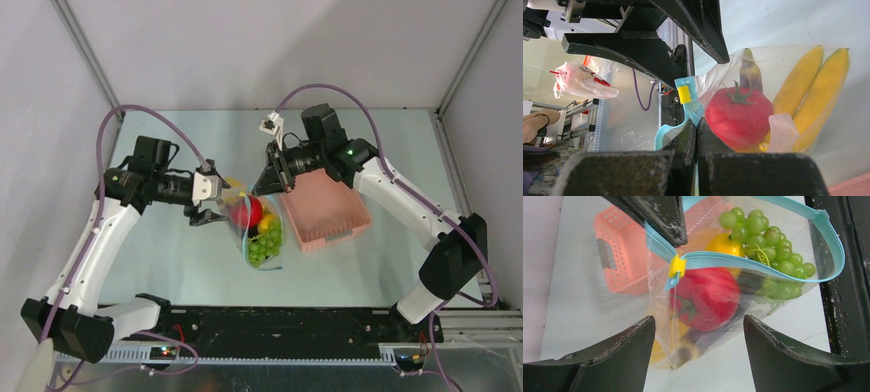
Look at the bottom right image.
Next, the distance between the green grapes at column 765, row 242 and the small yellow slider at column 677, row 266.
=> 5.2 inches
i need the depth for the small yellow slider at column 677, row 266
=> 4.7 inches
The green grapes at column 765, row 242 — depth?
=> 8.3 inches
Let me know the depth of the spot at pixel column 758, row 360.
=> 4.2 inches
